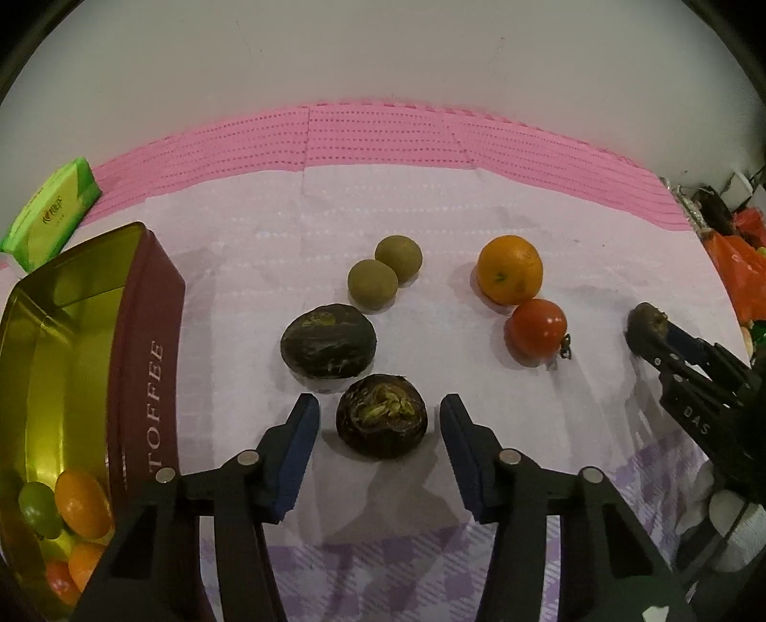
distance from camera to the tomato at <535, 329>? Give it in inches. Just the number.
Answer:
5.2
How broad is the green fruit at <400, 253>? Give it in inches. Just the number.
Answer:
1.0
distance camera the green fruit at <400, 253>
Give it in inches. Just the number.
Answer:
5.8
